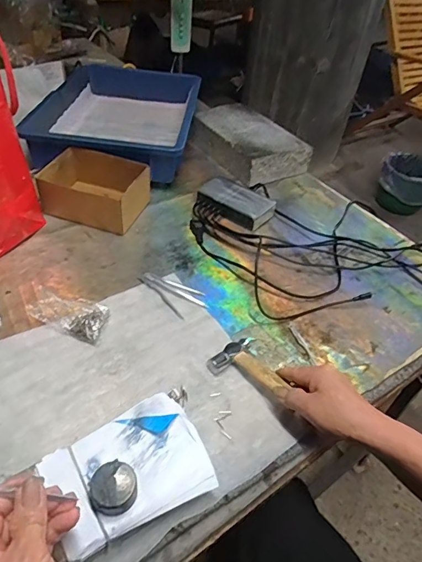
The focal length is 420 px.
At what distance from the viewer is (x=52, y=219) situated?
2.259 feet

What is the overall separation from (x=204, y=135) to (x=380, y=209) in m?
1.079

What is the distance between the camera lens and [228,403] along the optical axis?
0.487m

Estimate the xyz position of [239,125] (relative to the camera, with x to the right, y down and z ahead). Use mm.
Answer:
(58, -316, 864)

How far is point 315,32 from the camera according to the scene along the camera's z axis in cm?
139.2

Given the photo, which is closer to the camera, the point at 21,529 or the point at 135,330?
the point at 21,529

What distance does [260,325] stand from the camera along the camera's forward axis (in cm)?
57.2

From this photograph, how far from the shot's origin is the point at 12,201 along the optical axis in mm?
593

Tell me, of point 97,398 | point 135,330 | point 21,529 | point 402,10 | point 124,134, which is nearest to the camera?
point 21,529

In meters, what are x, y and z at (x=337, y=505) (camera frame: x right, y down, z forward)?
(0.275, 0.490, 0.927)

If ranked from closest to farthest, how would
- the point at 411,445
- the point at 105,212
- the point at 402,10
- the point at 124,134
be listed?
the point at 411,445 → the point at 105,212 → the point at 124,134 → the point at 402,10

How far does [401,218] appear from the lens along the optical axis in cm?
167.9

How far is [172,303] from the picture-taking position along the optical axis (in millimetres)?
586

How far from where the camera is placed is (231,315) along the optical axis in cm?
58.2

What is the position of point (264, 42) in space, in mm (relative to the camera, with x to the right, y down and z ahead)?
(181, -810, 1444)

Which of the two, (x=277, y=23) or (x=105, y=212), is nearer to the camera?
(x=105, y=212)

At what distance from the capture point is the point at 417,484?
1.231ft

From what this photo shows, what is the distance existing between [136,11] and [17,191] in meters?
1.606

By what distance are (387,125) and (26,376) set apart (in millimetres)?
2035

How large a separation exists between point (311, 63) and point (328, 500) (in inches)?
53.25

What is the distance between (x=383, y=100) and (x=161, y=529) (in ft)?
8.213

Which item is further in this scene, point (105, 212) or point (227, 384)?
point (105, 212)

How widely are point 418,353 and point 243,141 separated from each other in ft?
1.622
